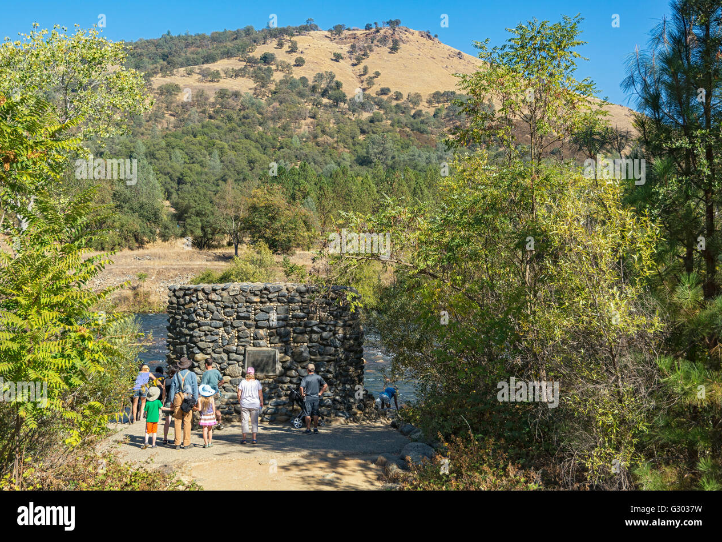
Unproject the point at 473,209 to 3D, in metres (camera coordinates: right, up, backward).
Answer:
(2.08, 1.13, -10.03)

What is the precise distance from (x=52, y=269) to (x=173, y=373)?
243 inches

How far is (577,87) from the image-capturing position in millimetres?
9917

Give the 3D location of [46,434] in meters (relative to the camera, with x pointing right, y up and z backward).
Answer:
(-4.32, -2.25, -7.44)

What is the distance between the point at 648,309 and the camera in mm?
6963

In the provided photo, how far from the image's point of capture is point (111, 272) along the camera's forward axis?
4426 centimetres

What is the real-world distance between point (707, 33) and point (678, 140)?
159 cm

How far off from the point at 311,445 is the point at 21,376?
20.0ft

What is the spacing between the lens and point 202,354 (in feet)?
42.9

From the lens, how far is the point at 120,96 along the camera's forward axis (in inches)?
736

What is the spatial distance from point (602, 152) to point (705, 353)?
378 cm

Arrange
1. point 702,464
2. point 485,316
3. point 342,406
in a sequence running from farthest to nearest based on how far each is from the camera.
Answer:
point 342,406
point 485,316
point 702,464

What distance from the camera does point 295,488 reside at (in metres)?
8.31

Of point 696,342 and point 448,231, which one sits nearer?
point 696,342

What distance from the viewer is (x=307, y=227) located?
5296 cm

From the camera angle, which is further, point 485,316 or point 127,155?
point 127,155

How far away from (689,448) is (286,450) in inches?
271

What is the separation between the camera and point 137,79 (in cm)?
1935

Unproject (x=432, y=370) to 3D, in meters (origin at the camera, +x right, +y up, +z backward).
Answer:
(1.44, -1.99, -10.86)

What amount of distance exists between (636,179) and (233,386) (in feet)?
31.8

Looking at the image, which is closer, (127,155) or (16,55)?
(16,55)

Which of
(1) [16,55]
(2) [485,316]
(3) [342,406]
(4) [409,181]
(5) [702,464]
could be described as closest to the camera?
(5) [702,464]

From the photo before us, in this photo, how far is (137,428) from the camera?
12432 mm
